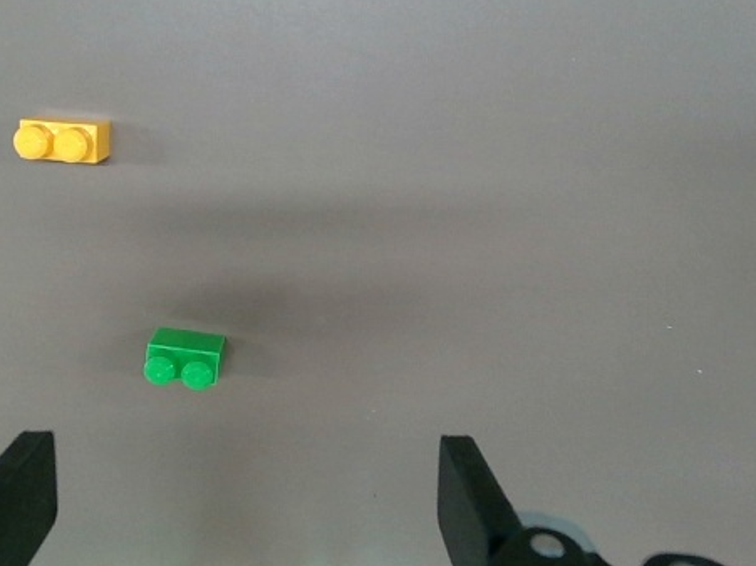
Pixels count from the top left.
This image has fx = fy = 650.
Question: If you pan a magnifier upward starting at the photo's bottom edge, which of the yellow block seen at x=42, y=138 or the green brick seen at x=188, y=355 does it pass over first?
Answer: the green brick

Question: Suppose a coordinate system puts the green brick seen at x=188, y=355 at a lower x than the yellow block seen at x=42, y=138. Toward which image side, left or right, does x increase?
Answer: left

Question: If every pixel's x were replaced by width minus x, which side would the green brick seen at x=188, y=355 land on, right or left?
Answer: right

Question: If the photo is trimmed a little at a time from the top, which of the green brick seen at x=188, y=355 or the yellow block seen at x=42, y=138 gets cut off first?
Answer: the yellow block

